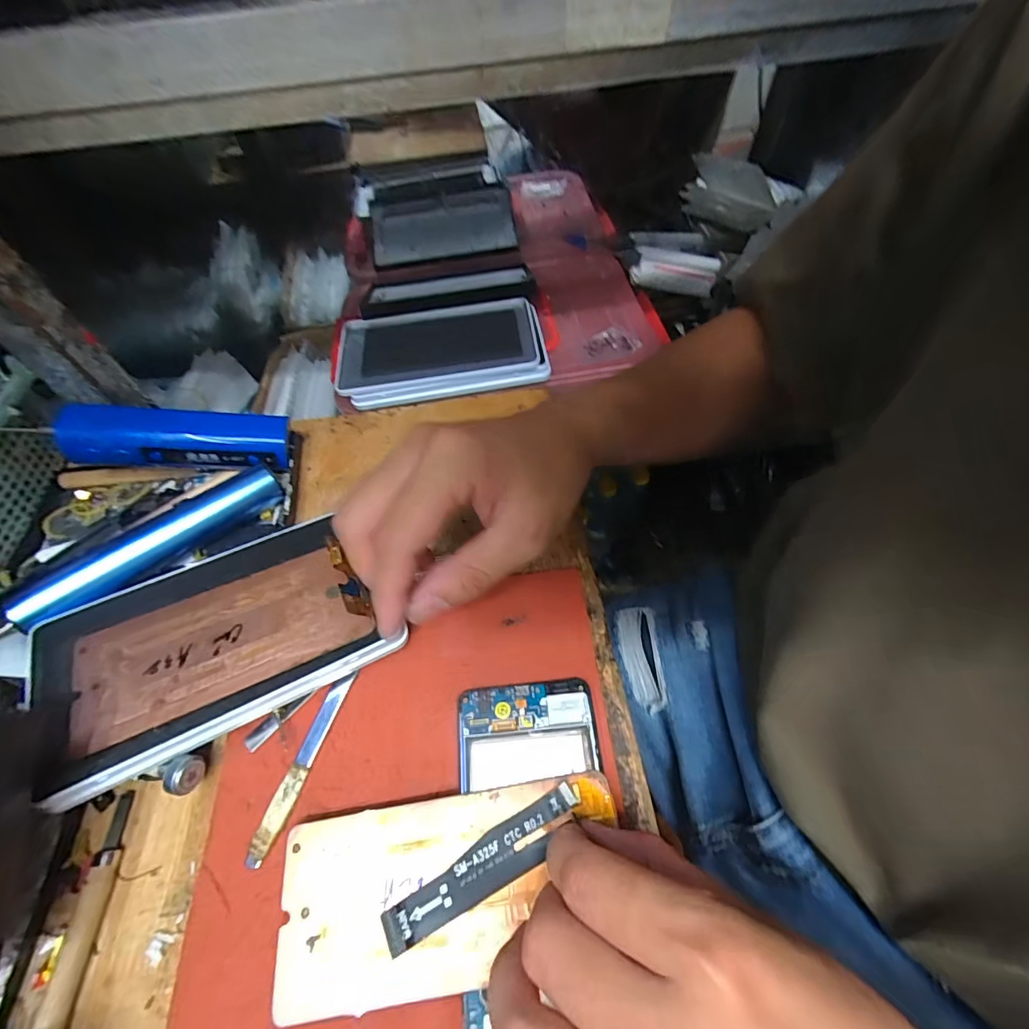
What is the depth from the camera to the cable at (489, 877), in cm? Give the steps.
Opposite edges: (383, 932), (577, 805)
Actual span across the view ≈ 10.2 cm
Span in the image = √((577 − 383)² + (932 − 805)²) = 232 px
Focal length ≈ 480 px
Depth = focal length × actual span / span in the image = 480 × 10.2 / 232 = 21.1 cm
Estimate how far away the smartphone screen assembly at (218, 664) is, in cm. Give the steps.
Opposite edges: (38, 805), (404, 630)
Actual span across the view ≈ 22.3 cm
Span in the image = √((404 − 38)² + (805 − 630)²) = 406 px
Depth = focal length × actual span / span in the image = 480 × 22.3 / 406 = 26.4 cm
